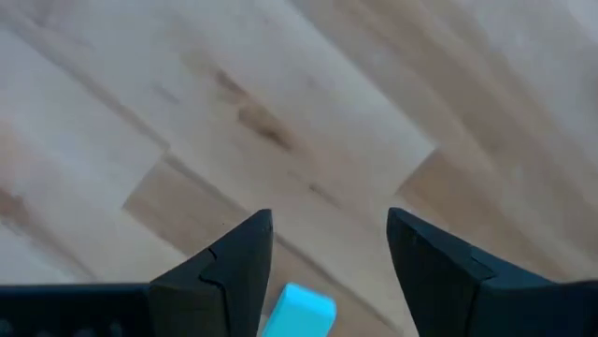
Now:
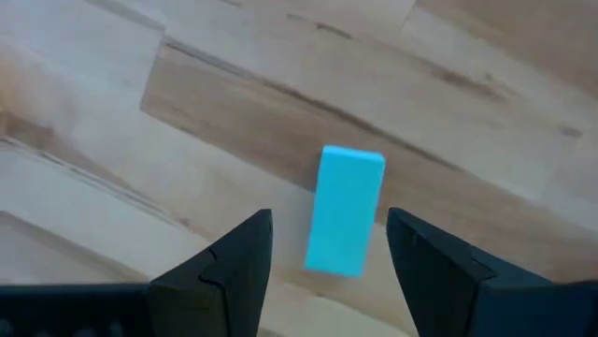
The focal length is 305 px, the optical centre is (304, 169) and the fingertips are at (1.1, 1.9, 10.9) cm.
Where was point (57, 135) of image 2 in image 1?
[25, 208]
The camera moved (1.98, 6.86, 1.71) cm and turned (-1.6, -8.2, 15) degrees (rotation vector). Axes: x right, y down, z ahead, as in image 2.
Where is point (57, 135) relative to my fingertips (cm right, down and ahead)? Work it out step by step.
Match in image 1: (25, 208)
Lens distortion: small
With the camera's turn undone = (25, 208) rotated by (1.6, 8.2, -15) degrees = (113, 254)
Disparity in y = 254 - 135 = 119 px
Pixels from centre = 254 - 169 = 85 px
Depth = (focal length * move down - pixels from centre * move ahead) / disparity = (305 * 6.86 - 85 * 1.71) / 119 = (2092.3 - 145.35) / 119 = 1946.95 / 119 = 16.4 cm
Right of the camera: about -13.5 cm
Down from the camera: about -1.9 cm
Offset = (right, down, depth) - fingertips = (-13.5, -1.9, 16.4) - (1.1, 1.9, 10.9) = (-14.6, -3.8, 5.5) cm
Between the fingers? no
